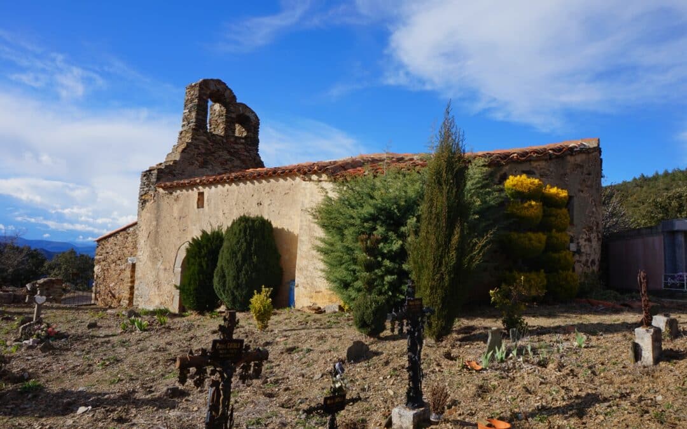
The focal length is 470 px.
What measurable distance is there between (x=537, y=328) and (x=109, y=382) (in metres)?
6.71

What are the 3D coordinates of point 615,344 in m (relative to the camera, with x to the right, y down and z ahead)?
(3.79, 1.81, 6.50)

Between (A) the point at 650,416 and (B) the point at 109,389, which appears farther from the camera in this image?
(B) the point at 109,389

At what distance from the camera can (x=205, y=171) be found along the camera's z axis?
1778 centimetres

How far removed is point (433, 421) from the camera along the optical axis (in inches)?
184

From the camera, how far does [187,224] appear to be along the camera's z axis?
1511cm

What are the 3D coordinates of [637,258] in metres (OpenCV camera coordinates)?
(8.28, 1.26, 13.18)

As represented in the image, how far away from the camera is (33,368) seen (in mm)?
7766

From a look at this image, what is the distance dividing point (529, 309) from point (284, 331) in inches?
194

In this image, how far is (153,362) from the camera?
25.3 ft

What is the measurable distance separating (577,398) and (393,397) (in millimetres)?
1977

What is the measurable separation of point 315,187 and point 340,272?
308cm

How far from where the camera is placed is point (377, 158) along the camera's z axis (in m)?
13.7

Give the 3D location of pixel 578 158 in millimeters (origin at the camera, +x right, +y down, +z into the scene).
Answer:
(5804, -1382, 11539)

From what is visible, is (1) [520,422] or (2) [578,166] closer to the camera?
(1) [520,422]

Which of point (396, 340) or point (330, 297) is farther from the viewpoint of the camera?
point (330, 297)

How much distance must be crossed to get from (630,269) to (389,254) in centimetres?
872

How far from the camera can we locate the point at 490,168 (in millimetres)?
10570

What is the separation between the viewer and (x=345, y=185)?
10.2 meters

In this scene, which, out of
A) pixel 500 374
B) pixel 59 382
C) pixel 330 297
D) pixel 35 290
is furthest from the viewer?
pixel 35 290

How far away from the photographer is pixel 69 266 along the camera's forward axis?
2620cm

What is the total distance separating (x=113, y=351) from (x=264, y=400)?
169 inches

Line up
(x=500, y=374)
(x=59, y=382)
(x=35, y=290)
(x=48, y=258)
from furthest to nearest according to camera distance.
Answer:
(x=48, y=258) → (x=35, y=290) → (x=59, y=382) → (x=500, y=374)
